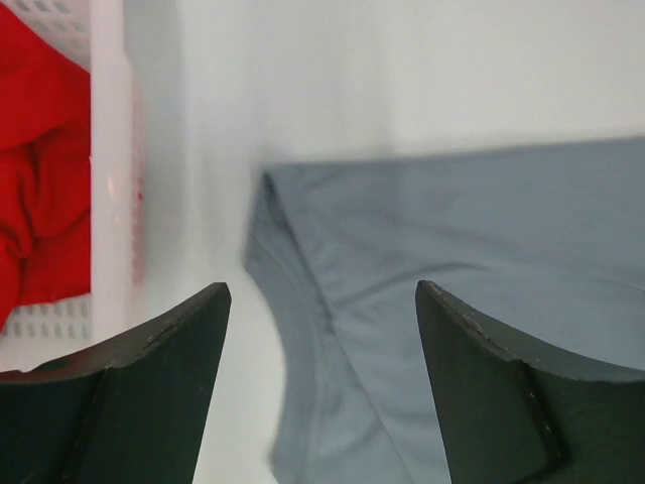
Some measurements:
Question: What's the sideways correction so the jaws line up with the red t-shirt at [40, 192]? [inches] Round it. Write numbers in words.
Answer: left: seven inches

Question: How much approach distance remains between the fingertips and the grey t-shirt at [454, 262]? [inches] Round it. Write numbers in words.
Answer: three inches

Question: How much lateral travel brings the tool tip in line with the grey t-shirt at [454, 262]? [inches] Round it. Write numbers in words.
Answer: right: four inches

